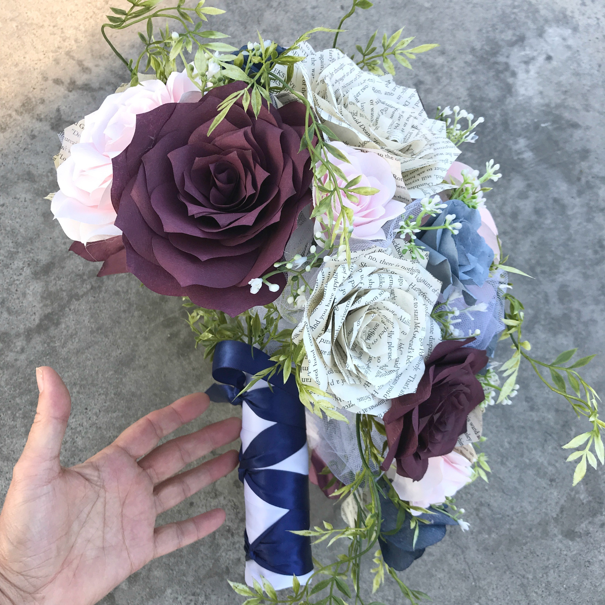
**Question:** I'd like the distance from the camera to the book page paper rose seen at (376,117). In metres, please.
**Answer:** 0.428 meters.

**Question:** Verify: width of the paper rose bud seen at (211,198) > 0.3 meters? True or false?
**Answer:** False.

**Question:** Measure the book page paper rose seen at (376,117) for me, longest side. In metres, please.
**Answer:** 0.128 meters.

